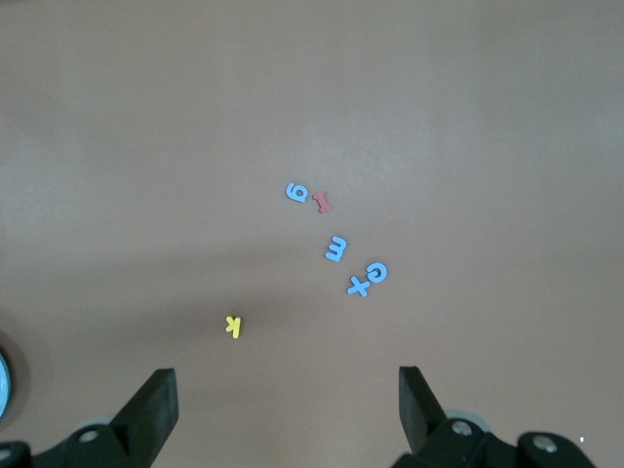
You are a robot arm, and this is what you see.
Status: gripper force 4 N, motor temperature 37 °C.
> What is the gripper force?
The gripper force is 4 N.
> how far away is the spot at (504,68) from the camera in this shot
Answer in a sentence.
The camera is 59.3 cm from the spot at (504,68).
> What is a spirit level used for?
A spirit level is used to check whether a surface is perfectly horizontal or vertical.
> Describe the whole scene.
Several small, colourful pieces shaped like letters or numbers are spread over a plain grey-beige surface. Most are blue, with one reddish and one yellow. Two black gripper fingers reach in from the bottom, and part of a blue rounded object shows at the left edge.
> From the spot at (72,66), how far is the blue letters seen at (334,248)? Tell me briefly.
Around 50.0 cm.
> What's the distance to the spot at (14,288) from the camera position? Tell me briefly.
Somewhere near 61.5 cm.
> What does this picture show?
A few small blue, red and yellow letter- or number-shaped pieces lie scattered on a plain greyish surface, with dark gripper fingers at the bottom.
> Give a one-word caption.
Characters
> What is the depth value of the blue letters seen at (334,248)? Tell me briefly.
Roughly 61.2 cm.
